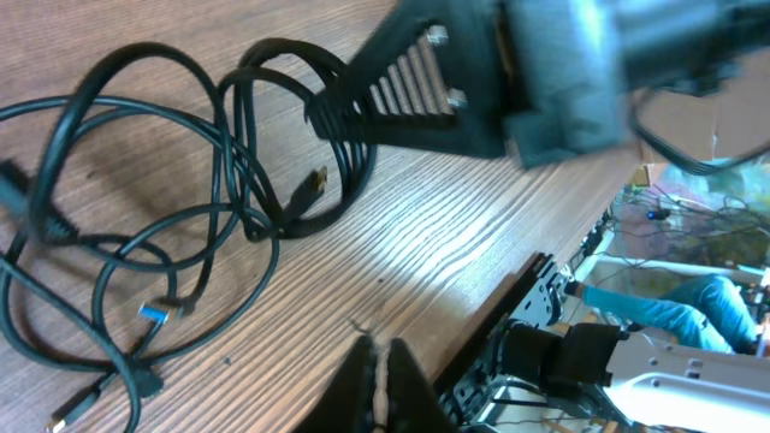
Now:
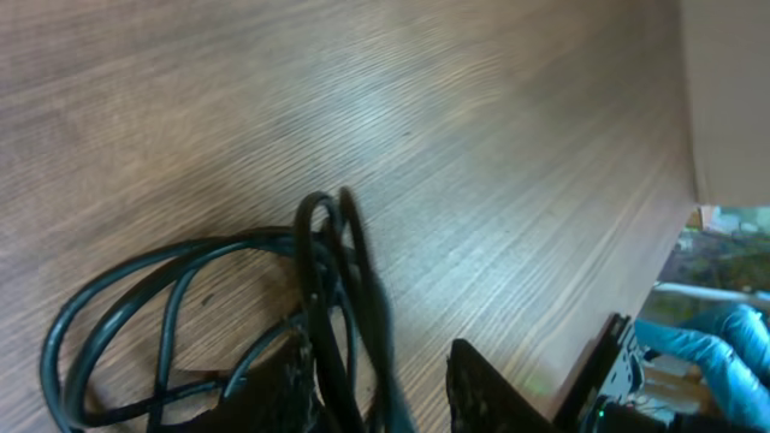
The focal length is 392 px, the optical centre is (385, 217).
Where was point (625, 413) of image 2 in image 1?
[527, 330]
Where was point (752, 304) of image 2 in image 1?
[732, 277]
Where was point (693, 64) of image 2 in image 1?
hidden
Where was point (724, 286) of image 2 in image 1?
[713, 263]
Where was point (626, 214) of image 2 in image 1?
hidden
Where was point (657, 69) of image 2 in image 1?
hidden
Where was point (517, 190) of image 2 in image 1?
hidden
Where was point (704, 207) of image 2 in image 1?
[650, 165]
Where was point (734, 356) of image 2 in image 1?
[707, 323]
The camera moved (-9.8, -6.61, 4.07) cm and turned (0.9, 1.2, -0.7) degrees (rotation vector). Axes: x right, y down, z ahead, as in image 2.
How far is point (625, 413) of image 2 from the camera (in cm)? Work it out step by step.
In image 1: (527, 330)
Lens distortion: small
Without the rotation = (527, 330) rotated by (-0.9, -1.2, 0.7) degrees = (517, 338)
Disparity in x = 517 - 625 = -108 px
Pixels from centre = 517 - 385 = 132 px
Depth = (focal length * move right - pixels from centre * move ahead) / disparity = (392 * (-9.8) - 132 * 4.07) / (-108) = (-3841.6 - 537.24) / (-108) = -4378.84 / (-108) = 40.5 cm
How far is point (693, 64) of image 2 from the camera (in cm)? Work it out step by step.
In image 1: hidden, so can't triangulate
Depth by eye ≈ 63.0 cm
